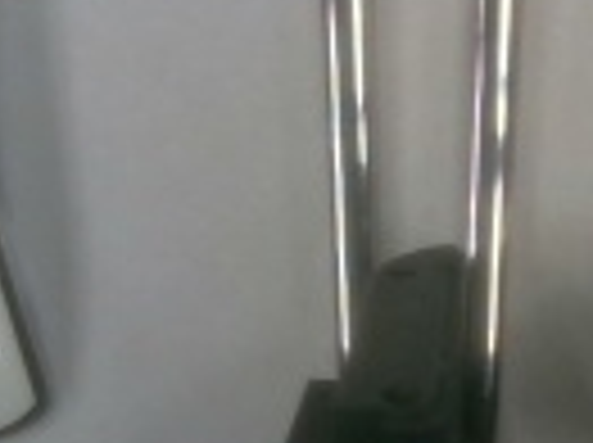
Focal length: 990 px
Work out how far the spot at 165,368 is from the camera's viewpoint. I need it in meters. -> Approximately 0.121 m.
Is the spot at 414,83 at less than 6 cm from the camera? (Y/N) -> N.
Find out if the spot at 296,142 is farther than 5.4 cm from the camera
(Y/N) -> Y.
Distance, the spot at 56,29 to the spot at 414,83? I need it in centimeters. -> That's roughly 4.4 cm.
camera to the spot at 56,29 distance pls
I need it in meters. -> It's about 0.126 m away.
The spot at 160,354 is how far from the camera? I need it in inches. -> It's about 4.8 in away.
